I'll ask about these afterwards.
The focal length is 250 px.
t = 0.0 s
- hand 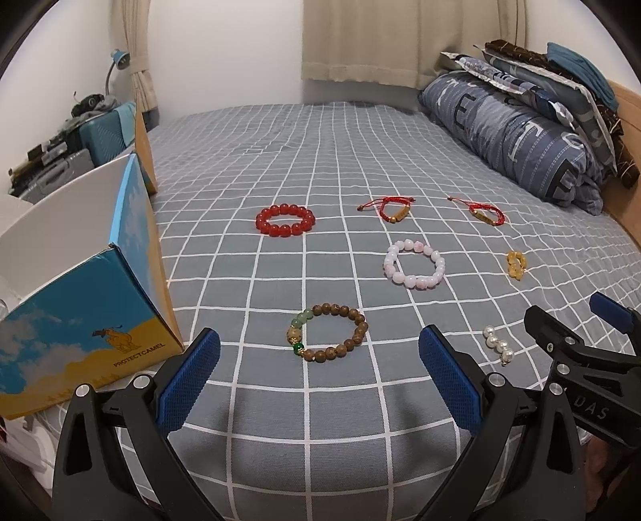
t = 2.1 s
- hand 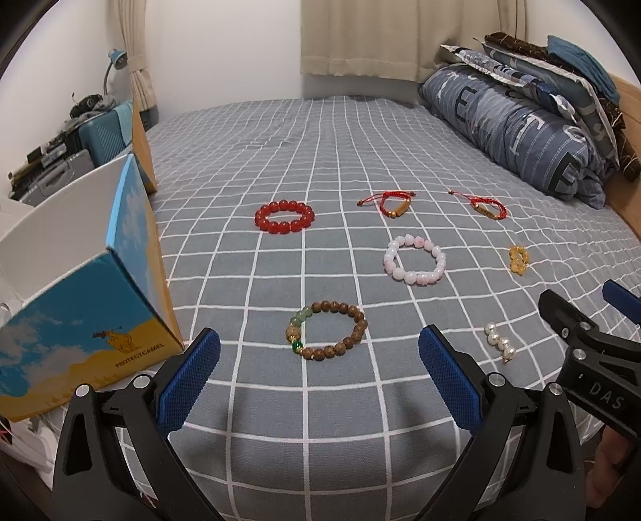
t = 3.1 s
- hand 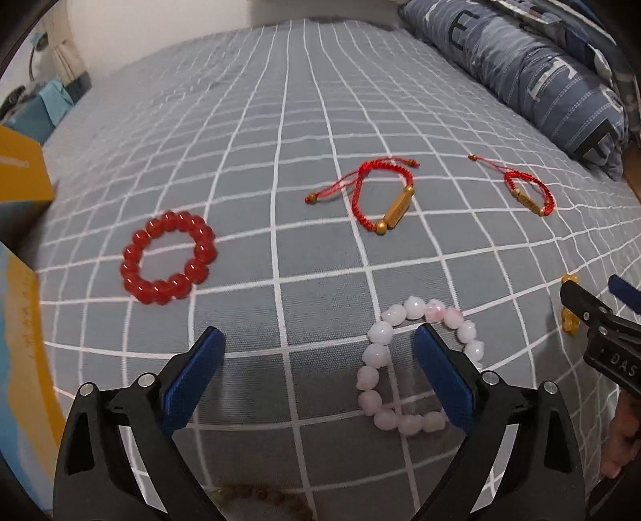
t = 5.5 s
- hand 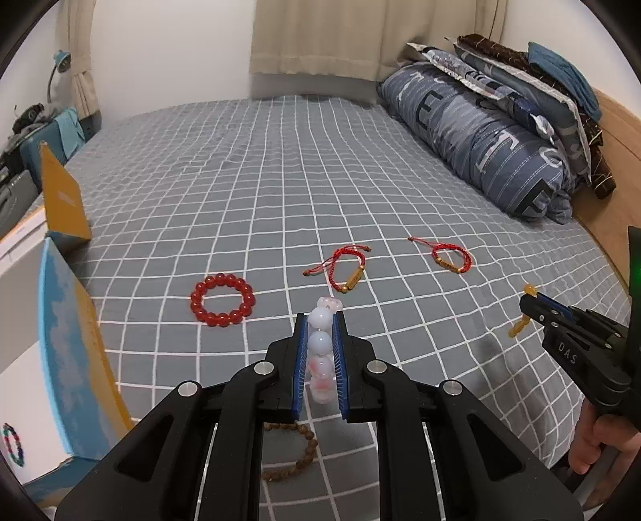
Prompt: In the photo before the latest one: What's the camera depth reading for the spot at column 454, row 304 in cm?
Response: around 12.6 centimetres

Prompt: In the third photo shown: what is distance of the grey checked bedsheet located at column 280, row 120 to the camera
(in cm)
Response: around 24.0 centimetres

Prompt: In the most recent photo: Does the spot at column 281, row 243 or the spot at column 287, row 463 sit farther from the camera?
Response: the spot at column 281, row 243

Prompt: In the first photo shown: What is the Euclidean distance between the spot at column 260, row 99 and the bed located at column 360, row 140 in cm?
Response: around 67.7 centimetres

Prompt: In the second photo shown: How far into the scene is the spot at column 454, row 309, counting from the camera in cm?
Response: around 20.1 centimetres

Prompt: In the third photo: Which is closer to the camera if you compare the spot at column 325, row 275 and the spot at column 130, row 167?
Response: the spot at column 325, row 275

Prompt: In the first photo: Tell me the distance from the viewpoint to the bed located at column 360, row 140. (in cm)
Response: around 70.9 centimetres

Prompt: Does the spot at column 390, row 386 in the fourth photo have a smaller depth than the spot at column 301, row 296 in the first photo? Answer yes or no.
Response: yes

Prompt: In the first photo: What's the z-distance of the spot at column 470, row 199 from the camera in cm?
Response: around 38.8 centimetres

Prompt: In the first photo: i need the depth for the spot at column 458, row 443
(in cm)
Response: around 11.0 centimetres

